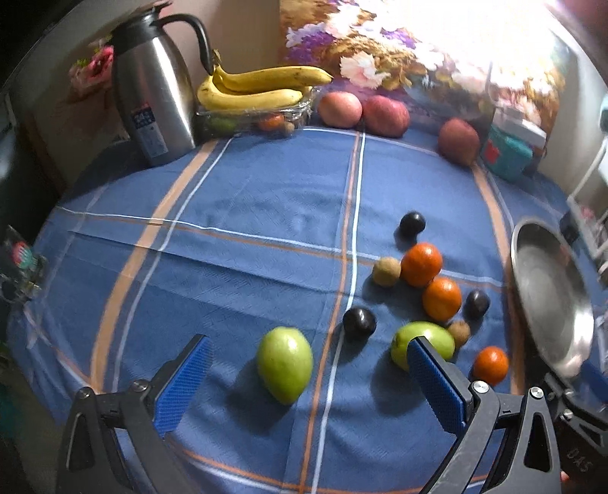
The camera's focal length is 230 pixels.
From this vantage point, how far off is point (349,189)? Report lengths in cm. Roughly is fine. About 25 centimetres
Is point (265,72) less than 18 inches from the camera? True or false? True
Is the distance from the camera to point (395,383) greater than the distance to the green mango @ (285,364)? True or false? True
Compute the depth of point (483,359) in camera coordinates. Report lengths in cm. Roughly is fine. About 14 centimetres
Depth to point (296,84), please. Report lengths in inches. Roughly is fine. About 11 inches
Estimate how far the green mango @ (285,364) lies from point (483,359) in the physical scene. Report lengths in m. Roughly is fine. About 0.16 metres
